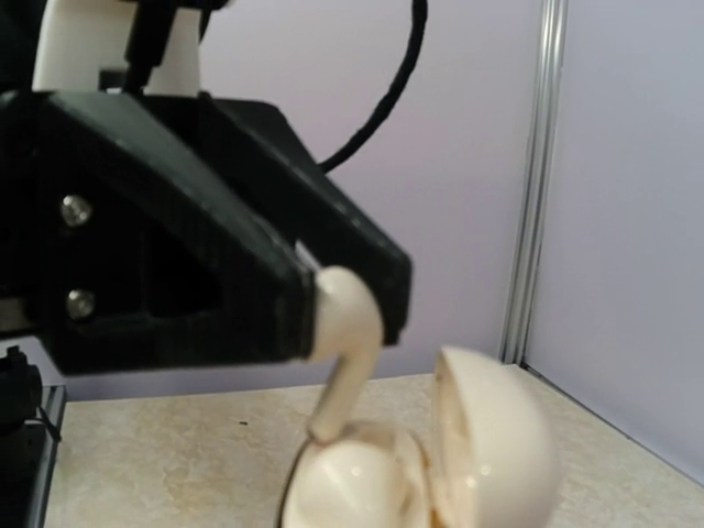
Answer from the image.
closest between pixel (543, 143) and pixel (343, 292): pixel (343, 292)
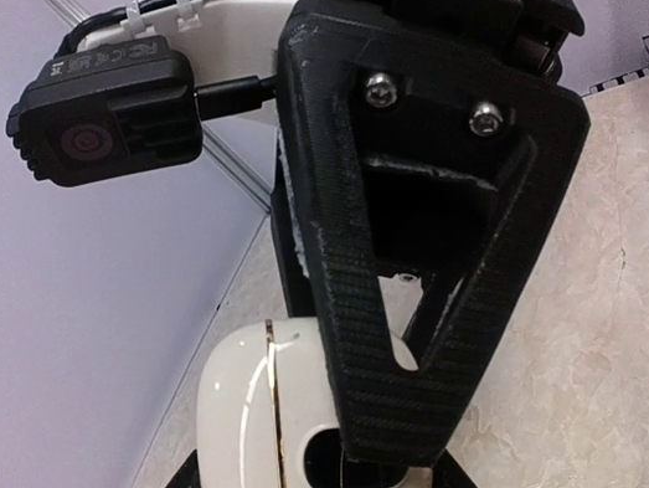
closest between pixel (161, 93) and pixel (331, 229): pixel (331, 229)
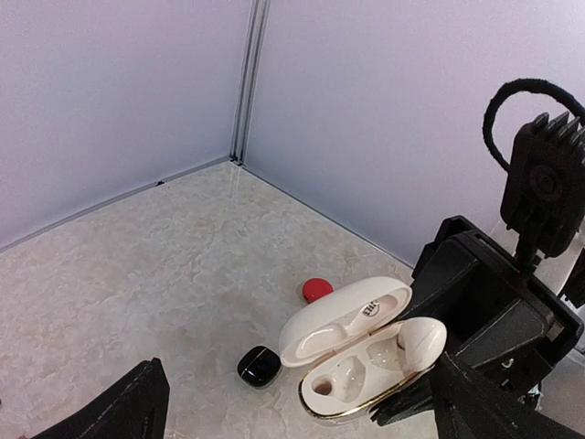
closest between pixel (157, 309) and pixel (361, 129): pixel (157, 309)
